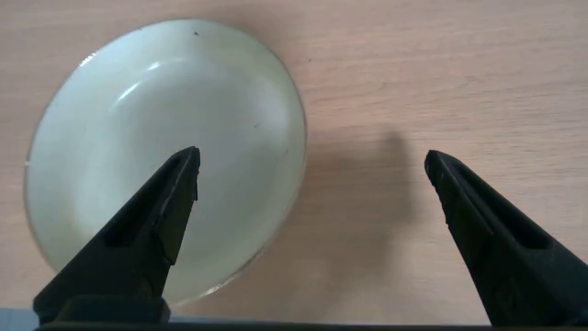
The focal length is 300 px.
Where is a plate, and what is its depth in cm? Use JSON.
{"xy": [185, 85], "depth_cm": 18.0}
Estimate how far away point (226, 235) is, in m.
0.148
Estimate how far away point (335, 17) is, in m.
0.183
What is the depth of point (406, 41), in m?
0.170
